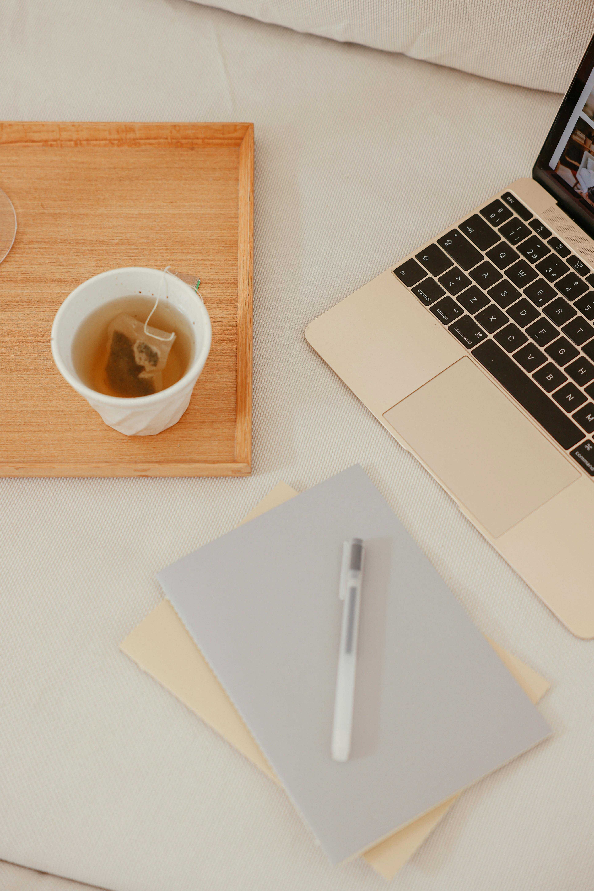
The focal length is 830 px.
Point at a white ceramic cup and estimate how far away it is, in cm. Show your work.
Location: (141, 405)
Opposite edges: (112, 270), (157, 432)
Apparent size = sqrt((157 - 112)^2 + (432 - 270)^2) = 168 px
Real size ≈ 10.1 cm
Depth = focal length * real size / apparent size = 830 * 10.1 / 168 = 49.9 cm
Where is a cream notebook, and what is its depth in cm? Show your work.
Location: (217, 708)
Opposite edges: (135, 630), (449, 805)
Apparent size = sqrt((449 - 135)^2 + (805 - 630)^2) = 359 px
Real size ≈ 22.3 cm
Depth = focal length * real size / apparent size = 830 * 22.3 / 359 = 51.6 cm
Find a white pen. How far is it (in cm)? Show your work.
Location: (347, 647)
Opposite edges: (340, 759), (354, 538)
Apparent size = sqrt((354 - 340)^2 + (759 - 538)^2) = 221 px
Real size ≈ 13.6 cm
Depth = focal length * real size / apparent size = 830 * 13.6 / 221 = 51.1 cm
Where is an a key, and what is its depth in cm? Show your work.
Location: (528, 394)
Opposite edges: (479, 343), (576, 443)
Apparent size = sqrt((576 - 479)^2 + (443 - 343)^2) = 139 px
Real size ≈ 9.7 cm
Depth = focal length * real size / apparent size = 830 * 9.7 / 139 = 57.9 cm
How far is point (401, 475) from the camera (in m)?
0.571
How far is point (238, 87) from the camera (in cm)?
68.7
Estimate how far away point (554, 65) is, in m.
0.672
